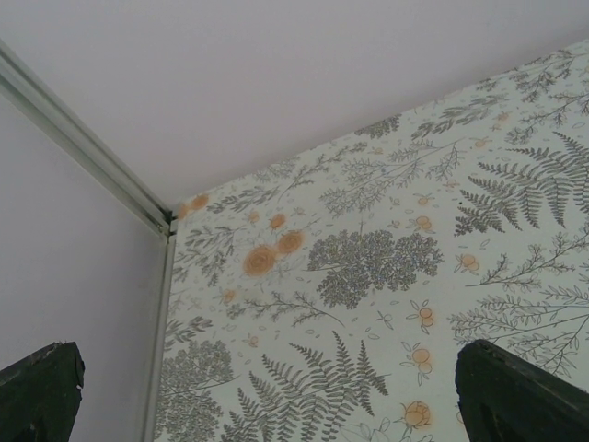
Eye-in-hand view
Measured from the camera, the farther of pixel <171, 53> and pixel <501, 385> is pixel <171, 53>.
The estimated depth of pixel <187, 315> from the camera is 0.44 metres.
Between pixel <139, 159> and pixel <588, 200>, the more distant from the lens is pixel <139, 159>.
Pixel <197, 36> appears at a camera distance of 0.41 metres.
